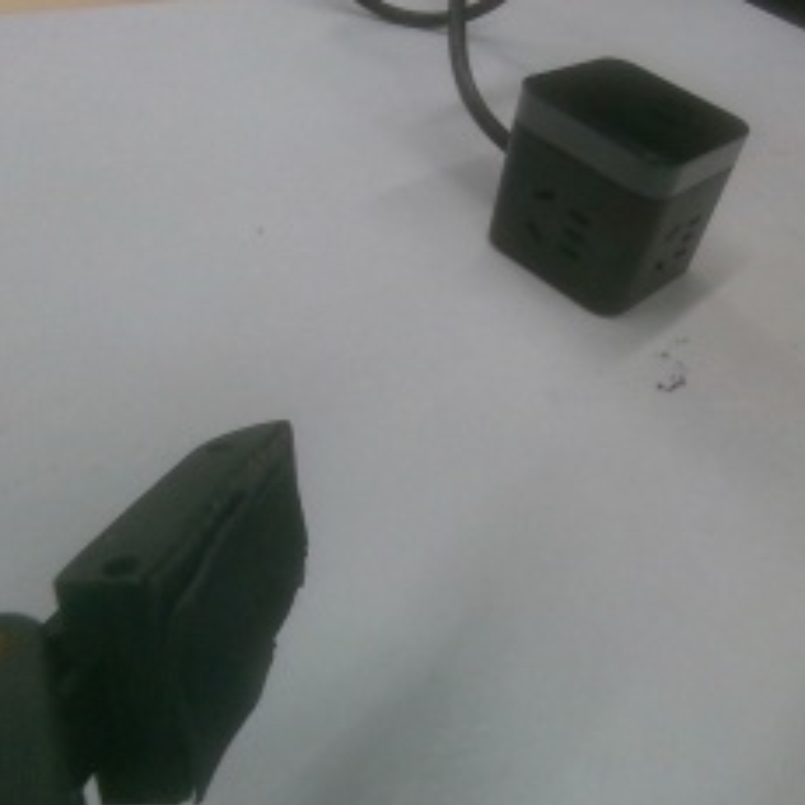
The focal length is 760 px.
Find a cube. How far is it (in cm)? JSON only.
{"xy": [610, 183], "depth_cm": 22.4}
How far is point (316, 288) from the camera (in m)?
0.23
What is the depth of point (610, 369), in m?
0.24
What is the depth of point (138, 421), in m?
0.18
